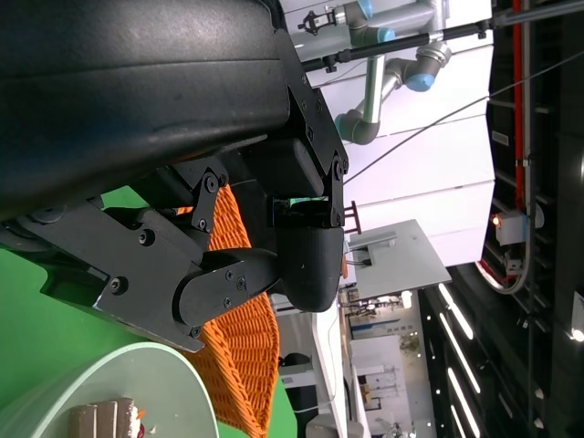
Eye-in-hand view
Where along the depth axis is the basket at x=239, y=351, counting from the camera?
Around 52.1 cm.
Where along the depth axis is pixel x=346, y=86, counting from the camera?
Around 185.1 cm.
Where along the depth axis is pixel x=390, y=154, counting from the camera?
Around 202.6 cm.
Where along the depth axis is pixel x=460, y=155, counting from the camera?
Around 201.1 cm.
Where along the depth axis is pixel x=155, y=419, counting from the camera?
Around 28.0 cm.
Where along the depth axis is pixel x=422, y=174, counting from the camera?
Around 203.5 cm.
